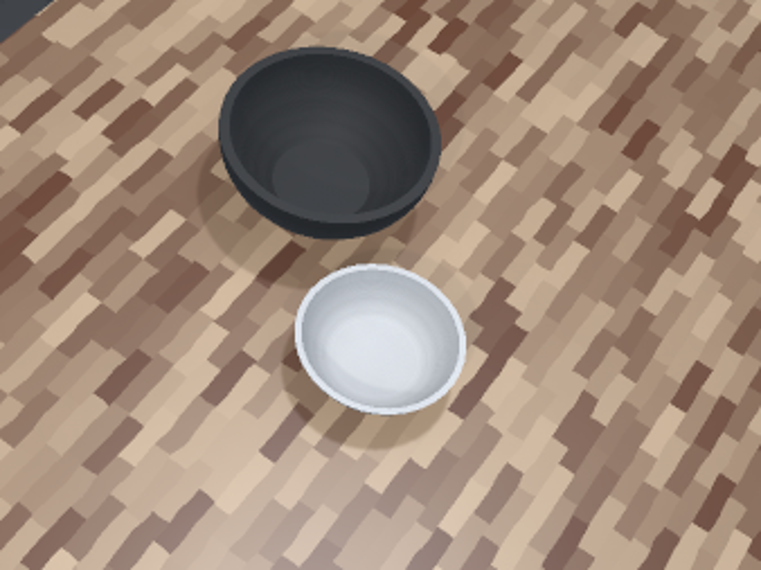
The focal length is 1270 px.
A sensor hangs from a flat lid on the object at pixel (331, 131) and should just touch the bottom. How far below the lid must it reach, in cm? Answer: 3.8 centimetres
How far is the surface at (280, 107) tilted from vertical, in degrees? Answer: 38 degrees
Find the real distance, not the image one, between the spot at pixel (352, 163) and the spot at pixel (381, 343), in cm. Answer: 10.4 centimetres
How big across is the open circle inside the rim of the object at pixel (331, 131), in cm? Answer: 9.5 centimetres
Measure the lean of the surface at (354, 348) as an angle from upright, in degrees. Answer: 90 degrees
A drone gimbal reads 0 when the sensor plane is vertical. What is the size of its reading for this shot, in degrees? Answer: 56 degrees
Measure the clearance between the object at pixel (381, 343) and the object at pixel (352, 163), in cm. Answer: 1.3 centimetres
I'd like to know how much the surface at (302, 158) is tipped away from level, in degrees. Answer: 0 degrees
